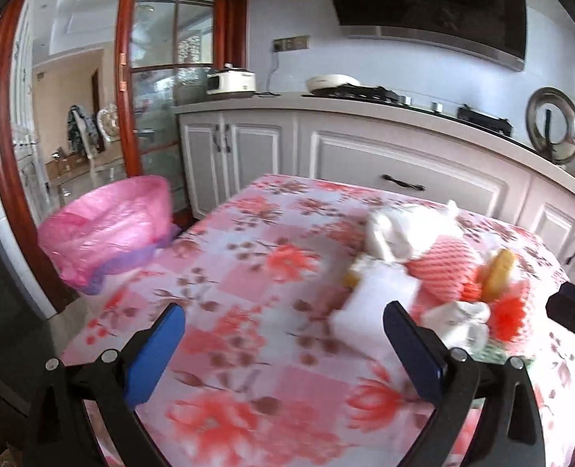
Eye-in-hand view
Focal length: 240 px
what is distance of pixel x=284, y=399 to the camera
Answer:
161 millimetres.
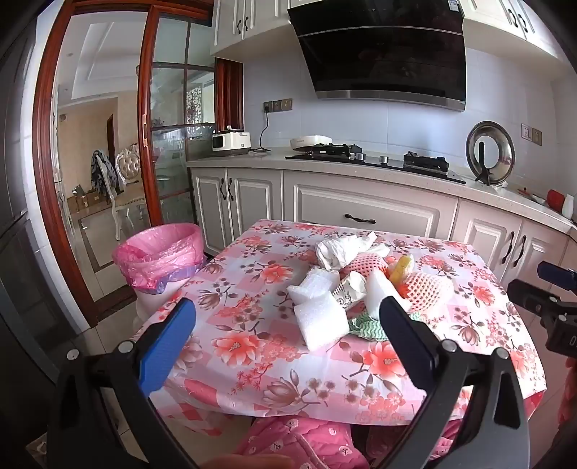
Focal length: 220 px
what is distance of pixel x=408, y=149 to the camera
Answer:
1090 millimetres.
